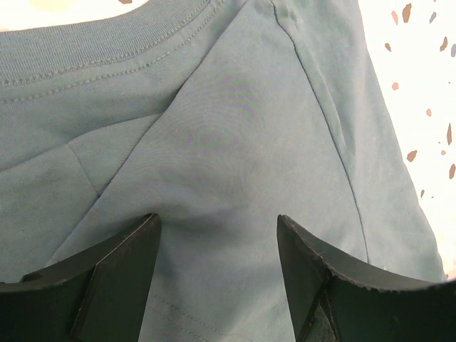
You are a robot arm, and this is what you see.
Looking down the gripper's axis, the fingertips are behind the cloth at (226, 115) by 0.058 m.
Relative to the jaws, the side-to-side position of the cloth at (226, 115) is 0.005 m to the right.
